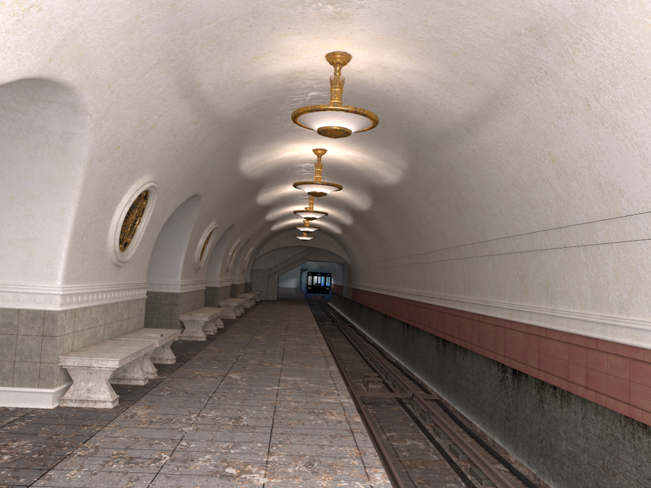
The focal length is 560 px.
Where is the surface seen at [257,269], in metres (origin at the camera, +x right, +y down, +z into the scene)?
(-3.74, 1.39, 31.15)

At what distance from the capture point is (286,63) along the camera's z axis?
6595mm

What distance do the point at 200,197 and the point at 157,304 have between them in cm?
257

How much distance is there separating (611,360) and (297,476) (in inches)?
138

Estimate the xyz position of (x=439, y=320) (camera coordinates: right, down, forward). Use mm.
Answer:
(2507, 1683, 12387)

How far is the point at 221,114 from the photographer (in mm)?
7547

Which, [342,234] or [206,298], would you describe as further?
[342,234]

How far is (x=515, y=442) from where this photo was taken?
8.18m

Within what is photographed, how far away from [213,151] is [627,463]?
682 centimetres

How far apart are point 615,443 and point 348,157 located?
751cm

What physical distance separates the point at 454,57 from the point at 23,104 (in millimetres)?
4107

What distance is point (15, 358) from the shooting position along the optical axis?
565cm

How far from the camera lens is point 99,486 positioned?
372cm

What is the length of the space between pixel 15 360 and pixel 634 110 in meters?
6.12

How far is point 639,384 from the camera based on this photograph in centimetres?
520

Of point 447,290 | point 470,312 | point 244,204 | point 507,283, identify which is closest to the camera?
point 507,283

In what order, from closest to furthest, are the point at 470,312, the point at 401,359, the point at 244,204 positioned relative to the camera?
the point at 470,312, the point at 244,204, the point at 401,359

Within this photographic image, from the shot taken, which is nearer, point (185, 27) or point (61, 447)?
point (61, 447)

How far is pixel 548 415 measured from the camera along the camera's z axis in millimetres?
7178

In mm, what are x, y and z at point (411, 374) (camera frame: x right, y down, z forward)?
(2299, 3487, 15048)

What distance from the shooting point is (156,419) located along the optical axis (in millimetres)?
5431

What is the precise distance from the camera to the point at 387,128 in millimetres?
8909

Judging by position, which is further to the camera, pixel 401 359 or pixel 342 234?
pixel 342 234
